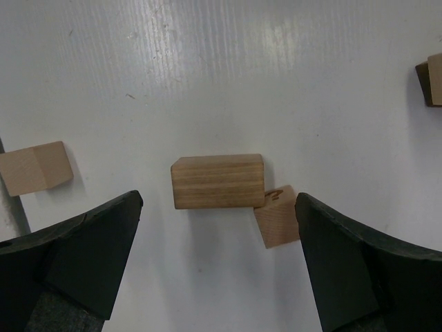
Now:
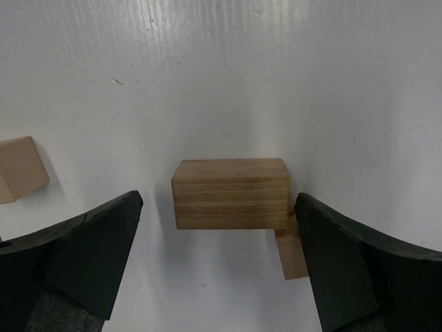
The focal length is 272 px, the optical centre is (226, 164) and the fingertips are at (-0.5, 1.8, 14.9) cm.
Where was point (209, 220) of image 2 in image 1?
[201, 200]
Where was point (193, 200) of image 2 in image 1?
[188, 183]
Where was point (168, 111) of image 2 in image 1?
[170, 117]
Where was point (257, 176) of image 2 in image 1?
[237, 162]
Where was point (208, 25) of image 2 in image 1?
[199, 52]
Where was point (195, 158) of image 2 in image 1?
[191, 155]
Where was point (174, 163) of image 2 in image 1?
[174, 159]
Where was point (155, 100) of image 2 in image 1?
[159, 110]
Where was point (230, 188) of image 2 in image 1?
[216, 172]
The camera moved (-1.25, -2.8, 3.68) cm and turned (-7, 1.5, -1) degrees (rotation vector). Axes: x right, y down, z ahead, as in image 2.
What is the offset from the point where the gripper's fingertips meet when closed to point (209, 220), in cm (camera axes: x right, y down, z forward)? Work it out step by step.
Match in image 1: (201, 200)
Lens distortion: small
Corrected for the turn = (201, 200) rotated by (7, -1.5, 1) degrees = (194, 166)
Shift in y = 166 − 220 = -54 px
Pixels from centre = 166 − 164 = 2 px
Depth = (focal length × move down − pixels from centre × move ahead) ÷ shift = (272 × (-2.8) − 2 × 3.68) ÷ (-54) = (-761.6 − 7.36) ÷ (-54) = -768.96 ÷ (-54) = 14.2 cm
Right of the camera = (x − centre x) × depth ÷ focal length = (209 − 226) × 14.2 ÷ 272 = -0.9 cm
Down from the camera = (y − centre y) × depth ÷ focal length = (220 − 164) × 14.2 ÷ 272 = 2.9 cm
Offset = (right, down, depth) − fingertips = (-0.9, 2.9, 14.2) − (-0.5, 1.8, 14.9) = (-0.4, 1.1, -0.7) cm
If I closed now, would that point be between the fingertips? yes
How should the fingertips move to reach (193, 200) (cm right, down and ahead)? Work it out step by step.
Match in image 1: (188, 183)
Lens distortion: small
Corrected for the turn = (188, 183) rotated by (7, -1.5, 1) degrees = (181, 149)
Shift in y = 149 − 200 = -51 px
Pixels from centre = 149 − 164 = -15 px
Depth = (focal length × move down − pixels from centre × move ahead) ÷ shift = (272 × (-2.8) − (-15) × 3.68) ÷ (-51) = (-761.6 − (-55.2)) ÷ (-51) = -706.4 ÷ (-51) = 13.9 cm
Right of the camera = (x − centre x) × depth ÷ focal length = (193 − 226) × 13.9 ÷ 272 = -1.7 cm
Down from the camera = (y − centre y) × depth ÷ focal length = (200 − 164) × 13.9 ÷ 272 = 1.8 cm
Offset = (right, down, depth) − fingertips = (-1.7, 1.8, 13.9) − (-0.5, 1.8, 14.9) = (-1.2, 0.0, -1.0) cm
If I closed now, would that point be between the fingertips? yes
